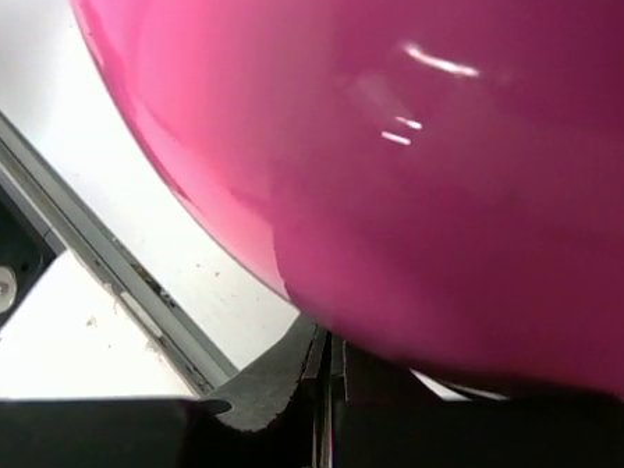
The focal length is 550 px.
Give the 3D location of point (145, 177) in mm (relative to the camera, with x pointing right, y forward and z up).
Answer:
(-93, 319, 32)

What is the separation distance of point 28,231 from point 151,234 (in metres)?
0.093

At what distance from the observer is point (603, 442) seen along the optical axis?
0.031 m

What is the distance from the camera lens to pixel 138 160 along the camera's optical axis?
1.062ft

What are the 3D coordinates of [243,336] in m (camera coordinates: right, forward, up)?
(-0.033, 0.270, -0.049)

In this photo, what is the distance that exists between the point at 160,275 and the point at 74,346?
65 millimetres

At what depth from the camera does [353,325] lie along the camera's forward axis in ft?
0.277

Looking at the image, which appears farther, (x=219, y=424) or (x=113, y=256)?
(x=113, y=256)

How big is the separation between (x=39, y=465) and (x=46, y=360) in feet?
1.045

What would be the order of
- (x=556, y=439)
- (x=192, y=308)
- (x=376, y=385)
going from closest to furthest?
(x=556, y=439) → (x=376, y=385) → (x=192, y=308)

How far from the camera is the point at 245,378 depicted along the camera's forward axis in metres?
0.090

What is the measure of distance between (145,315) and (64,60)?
18.7cm

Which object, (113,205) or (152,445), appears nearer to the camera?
(152,445)

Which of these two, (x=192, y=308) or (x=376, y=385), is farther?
(x=192, y=308)

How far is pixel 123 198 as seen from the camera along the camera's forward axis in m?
0.322

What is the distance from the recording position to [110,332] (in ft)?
0.995

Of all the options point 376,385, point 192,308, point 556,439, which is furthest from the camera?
point 192,308

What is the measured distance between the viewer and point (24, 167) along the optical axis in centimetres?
36.2

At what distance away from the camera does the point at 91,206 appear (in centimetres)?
33.0

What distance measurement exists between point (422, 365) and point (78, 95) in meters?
0.335

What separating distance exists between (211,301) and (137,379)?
5.6 cm

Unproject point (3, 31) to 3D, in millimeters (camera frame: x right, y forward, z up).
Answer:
(-217, 403, 143)

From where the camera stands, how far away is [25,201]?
1.161 ft
